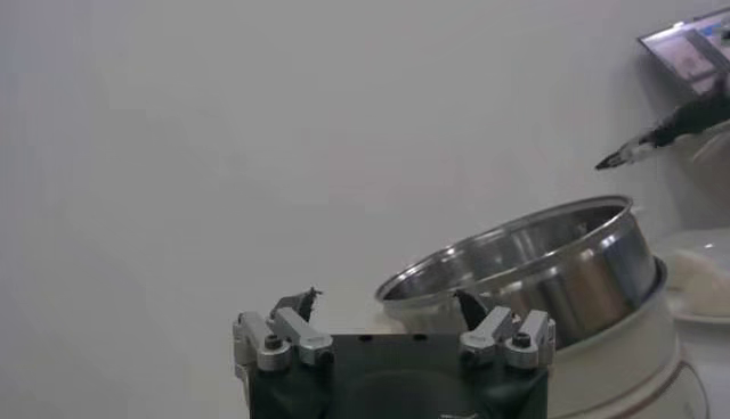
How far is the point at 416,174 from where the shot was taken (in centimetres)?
76.3

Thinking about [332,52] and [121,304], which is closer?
[121,304]

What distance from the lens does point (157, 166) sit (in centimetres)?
65.5

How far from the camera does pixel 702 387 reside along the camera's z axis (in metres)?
0.320

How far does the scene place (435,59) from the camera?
0.791 m

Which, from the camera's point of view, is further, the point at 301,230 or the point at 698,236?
the point at 698,236

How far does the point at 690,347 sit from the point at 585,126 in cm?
56.2

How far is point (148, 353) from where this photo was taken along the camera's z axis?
0.642 metres

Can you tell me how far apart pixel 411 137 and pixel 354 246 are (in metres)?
0.251

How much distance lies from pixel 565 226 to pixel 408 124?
38.1 centimetres

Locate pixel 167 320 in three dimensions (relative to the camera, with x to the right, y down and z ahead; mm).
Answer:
(-349, 191, 650)

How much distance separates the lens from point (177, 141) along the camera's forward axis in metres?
0.664

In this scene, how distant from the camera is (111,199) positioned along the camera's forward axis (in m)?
0.638

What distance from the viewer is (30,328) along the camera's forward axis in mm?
603

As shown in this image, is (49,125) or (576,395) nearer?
(576,395)

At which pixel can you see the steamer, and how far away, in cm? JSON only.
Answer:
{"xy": [548, 273], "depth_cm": 29.0}

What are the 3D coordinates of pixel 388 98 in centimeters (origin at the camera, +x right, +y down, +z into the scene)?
(4.3, -22.8, 76.0)

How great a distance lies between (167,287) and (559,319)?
620 millimetres
